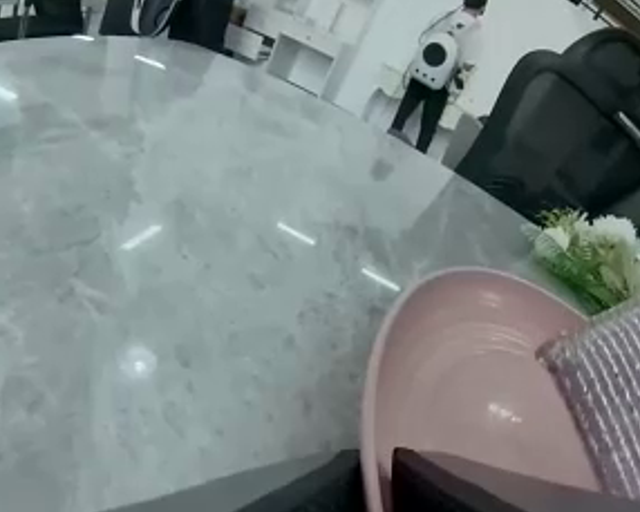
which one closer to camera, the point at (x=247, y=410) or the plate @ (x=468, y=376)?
the point at (x=247, y=410)
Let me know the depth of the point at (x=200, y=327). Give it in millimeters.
132 millimeters
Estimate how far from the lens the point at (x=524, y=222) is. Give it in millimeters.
480 millimeters
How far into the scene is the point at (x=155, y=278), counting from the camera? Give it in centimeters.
14.2 centimeters
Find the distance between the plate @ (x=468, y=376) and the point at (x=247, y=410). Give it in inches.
4.1 inches
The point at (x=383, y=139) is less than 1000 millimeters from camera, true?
yes
